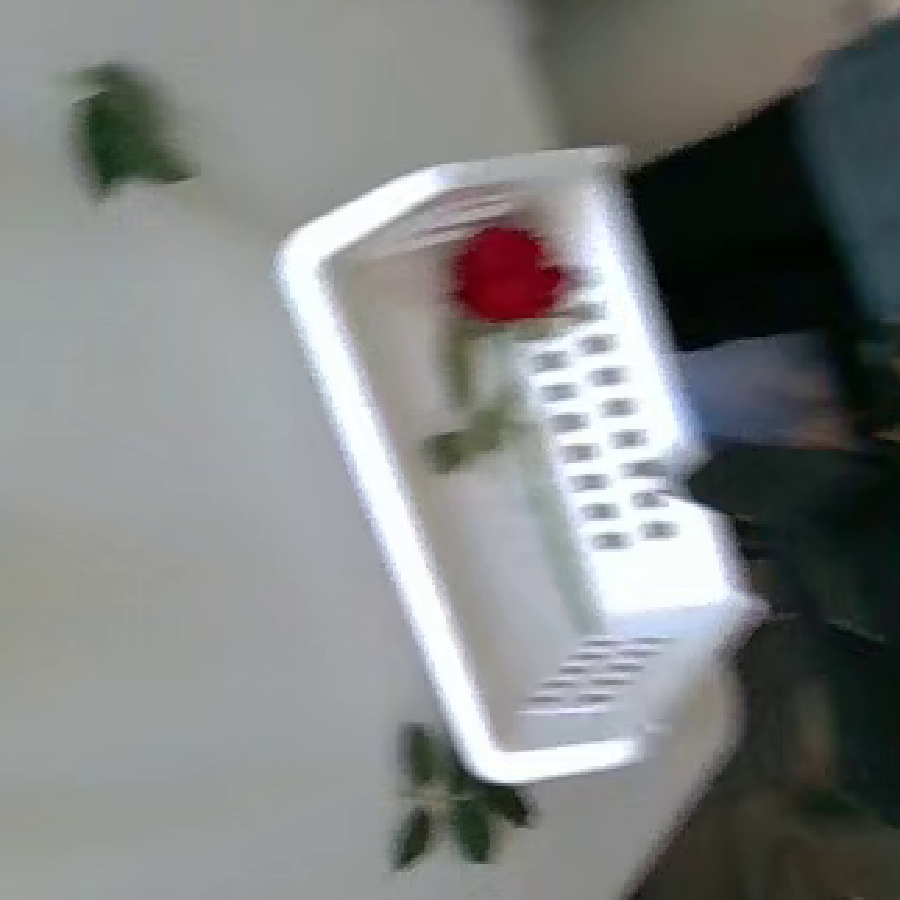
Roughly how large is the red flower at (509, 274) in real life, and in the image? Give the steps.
Physical size ≈ 8.8 cm
Edges: (452, 274), (569, 274)
Apparent size = 569 - 452 = 117 px
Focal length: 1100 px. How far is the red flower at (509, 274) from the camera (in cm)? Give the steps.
Depth = focal length · physical size / apparent size = 1100 · 8.8 / 117 = 82.7 cm
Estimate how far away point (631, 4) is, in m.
3.516
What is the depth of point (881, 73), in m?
1.390
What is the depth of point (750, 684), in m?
3.011
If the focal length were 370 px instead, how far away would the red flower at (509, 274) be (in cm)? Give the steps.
Depth = focal length · physical size / apparent size = 370 · 8.8 / 117 = 27.8 cm
